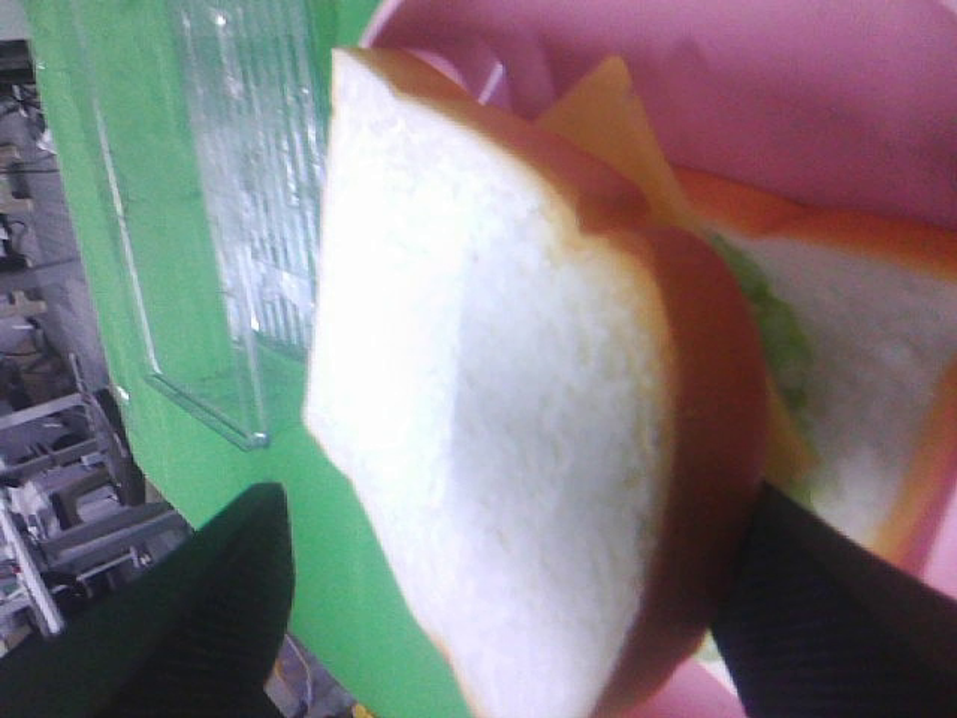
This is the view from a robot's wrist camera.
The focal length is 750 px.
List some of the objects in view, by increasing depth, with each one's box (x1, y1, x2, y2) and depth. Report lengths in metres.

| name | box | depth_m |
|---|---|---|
| pink plate | [365, 0, 957, 718] | 0.130 |
| green lettuce | [709, 233, 812, 425] | 0.131 |
| yellow cheese slice | [537, 55, 816, 488] | 0.146 |
| clear plastic container | [70, 0, 326, 449] | 0.367 |

